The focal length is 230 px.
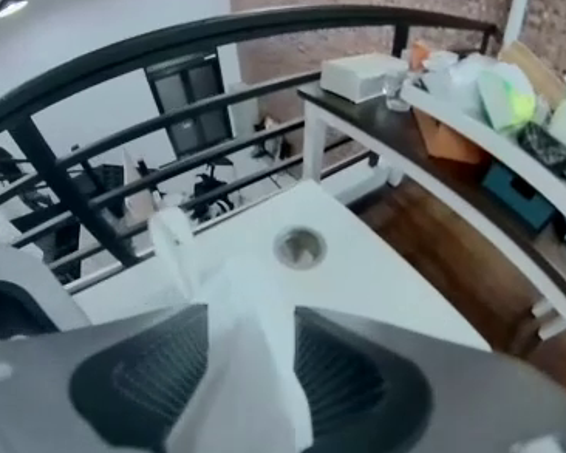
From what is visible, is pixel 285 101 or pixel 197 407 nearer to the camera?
pixel 197 407

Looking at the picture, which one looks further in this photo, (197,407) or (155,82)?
(155,82)

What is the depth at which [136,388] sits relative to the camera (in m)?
0.068

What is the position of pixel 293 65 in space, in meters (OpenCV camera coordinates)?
(0.260, -2.907, 3.671)

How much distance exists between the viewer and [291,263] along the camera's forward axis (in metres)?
0.286

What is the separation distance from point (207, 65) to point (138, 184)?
595.6 centimetres

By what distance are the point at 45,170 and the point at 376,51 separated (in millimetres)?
3278

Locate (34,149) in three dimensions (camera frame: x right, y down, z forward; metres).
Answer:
(-0.614, -0.175, 0.365)

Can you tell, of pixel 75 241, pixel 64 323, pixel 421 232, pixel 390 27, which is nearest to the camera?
pixel 64 323

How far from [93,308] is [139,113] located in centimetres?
585.4

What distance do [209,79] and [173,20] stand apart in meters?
1.780

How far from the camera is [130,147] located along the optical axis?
465.9 centimetres

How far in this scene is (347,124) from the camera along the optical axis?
0.565 m

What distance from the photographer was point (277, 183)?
409.2 cm

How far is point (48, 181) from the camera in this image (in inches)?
17.27

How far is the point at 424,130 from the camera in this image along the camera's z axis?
17.77 inches

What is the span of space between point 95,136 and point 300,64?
477.7 centimetres

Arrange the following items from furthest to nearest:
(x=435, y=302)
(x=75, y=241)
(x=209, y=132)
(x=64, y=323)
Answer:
1. (x=209, y=132)
2. (x=75, y=241)
3. (x=435, y=302)
4. (x=64, y=323)

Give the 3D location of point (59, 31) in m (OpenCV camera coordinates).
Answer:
(-4.286, -3.730, 2.302)

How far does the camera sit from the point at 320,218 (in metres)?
0.326

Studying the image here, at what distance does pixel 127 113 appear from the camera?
13.830 feet

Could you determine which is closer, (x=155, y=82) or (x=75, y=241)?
(x=75, y=241)

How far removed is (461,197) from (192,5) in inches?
244.36
